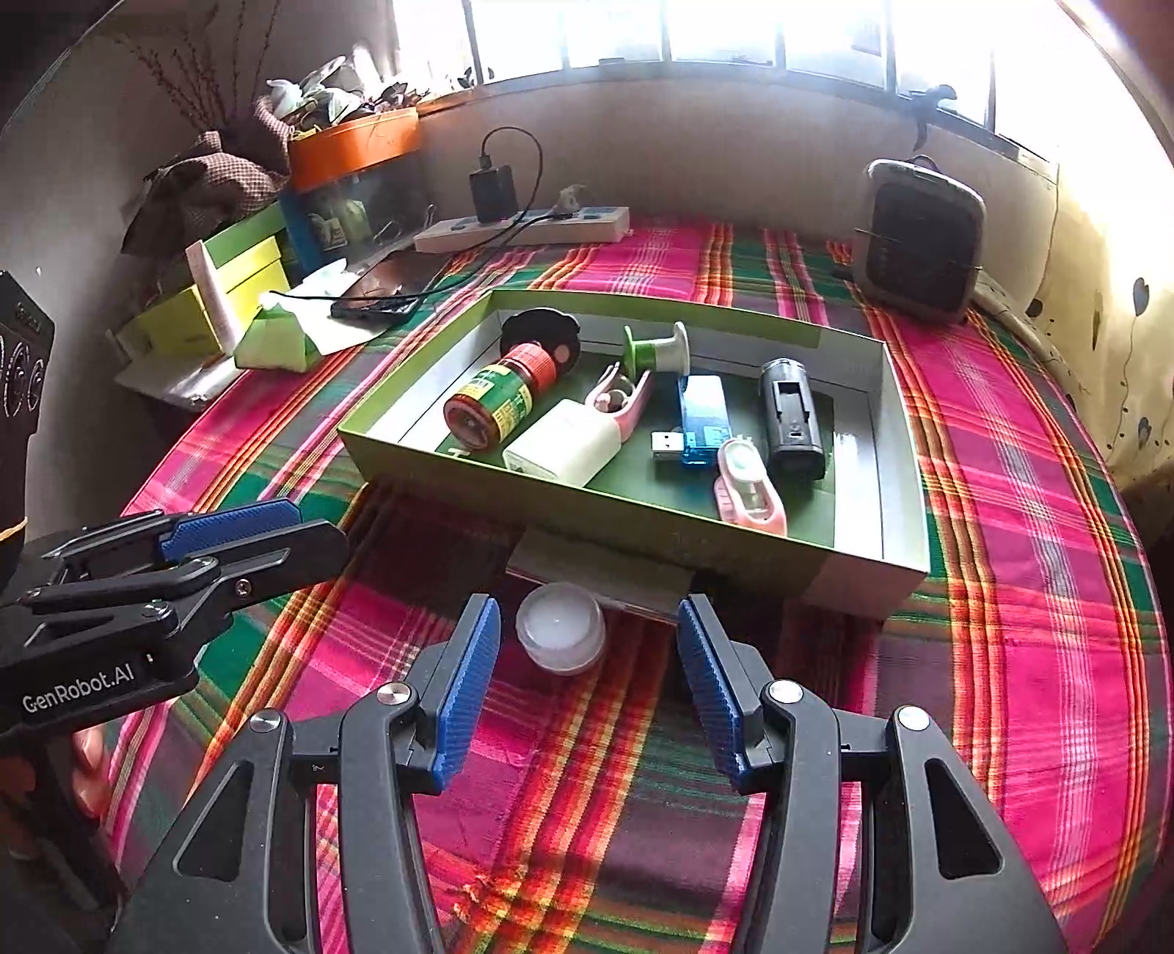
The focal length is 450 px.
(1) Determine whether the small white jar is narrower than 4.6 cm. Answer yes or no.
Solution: yes
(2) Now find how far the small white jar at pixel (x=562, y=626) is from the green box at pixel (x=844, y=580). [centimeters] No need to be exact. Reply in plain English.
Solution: The direct distance between the green box and the small white jar works out to 9 cm.
